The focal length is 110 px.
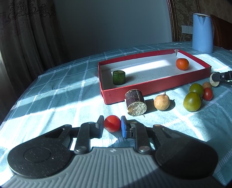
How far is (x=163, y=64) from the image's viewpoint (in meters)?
0.326

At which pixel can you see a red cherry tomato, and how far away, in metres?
[112, 123], 0.141 metres

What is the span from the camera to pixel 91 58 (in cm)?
56.4

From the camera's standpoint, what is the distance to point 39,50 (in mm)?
753

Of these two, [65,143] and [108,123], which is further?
[108,123]

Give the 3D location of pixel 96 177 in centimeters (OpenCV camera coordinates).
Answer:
(-0.8, 4.0, 3.9)

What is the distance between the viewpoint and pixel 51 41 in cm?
92.9

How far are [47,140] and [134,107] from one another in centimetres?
13.4

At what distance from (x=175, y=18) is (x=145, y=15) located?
1.041 ft

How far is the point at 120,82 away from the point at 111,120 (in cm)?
13.7

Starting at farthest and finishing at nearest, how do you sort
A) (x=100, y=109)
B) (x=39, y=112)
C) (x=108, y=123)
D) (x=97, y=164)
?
(x=39, y=112)
(x=100, y=109)
(x=108, y=123)
(x=97, y=164)

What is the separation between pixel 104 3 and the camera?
0.853 meters

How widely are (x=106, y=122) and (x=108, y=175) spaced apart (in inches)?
4.05

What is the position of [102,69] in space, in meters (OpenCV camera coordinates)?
(-0.035, -0.077, 0.356)

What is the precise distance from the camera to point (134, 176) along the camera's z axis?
3.8cm

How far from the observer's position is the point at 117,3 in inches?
33.25

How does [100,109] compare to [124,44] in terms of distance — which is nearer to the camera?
[100,109]

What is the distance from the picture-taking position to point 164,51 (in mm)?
364
